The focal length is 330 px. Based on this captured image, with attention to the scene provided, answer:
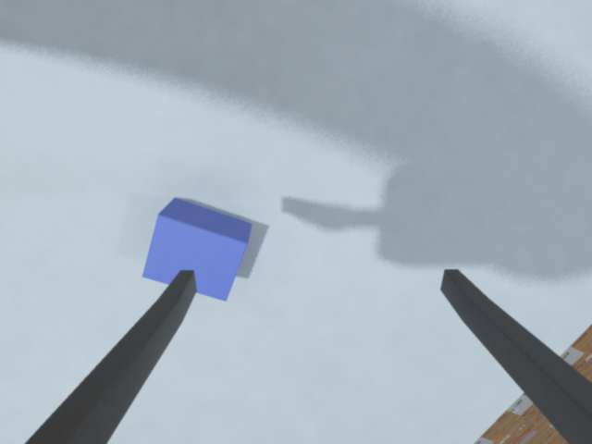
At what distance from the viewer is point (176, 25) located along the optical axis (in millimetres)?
183

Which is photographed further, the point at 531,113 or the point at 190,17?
the point at 531,113

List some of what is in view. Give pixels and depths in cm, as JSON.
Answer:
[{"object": "block", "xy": [197, 247], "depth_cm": 19.9}]

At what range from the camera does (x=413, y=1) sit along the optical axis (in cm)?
18.4

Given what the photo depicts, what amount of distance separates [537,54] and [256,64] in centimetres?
16.8

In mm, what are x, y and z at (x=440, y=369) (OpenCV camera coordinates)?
(127, 129, 288)

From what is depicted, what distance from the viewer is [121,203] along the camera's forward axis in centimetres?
22.0

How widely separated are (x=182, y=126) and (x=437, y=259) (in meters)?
0.201

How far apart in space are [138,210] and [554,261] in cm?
30.8

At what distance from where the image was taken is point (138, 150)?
20.8 cm

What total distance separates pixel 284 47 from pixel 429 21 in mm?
84

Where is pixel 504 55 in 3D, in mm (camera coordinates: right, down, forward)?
(124, -99, 196)

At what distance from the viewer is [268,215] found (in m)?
0.228

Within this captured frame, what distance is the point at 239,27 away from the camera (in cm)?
18.5

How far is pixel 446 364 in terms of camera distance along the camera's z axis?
0.286 meters

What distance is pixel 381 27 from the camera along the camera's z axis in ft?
0.617

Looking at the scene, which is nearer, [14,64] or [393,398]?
[14,64]

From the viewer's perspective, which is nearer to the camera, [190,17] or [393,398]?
[190,17]
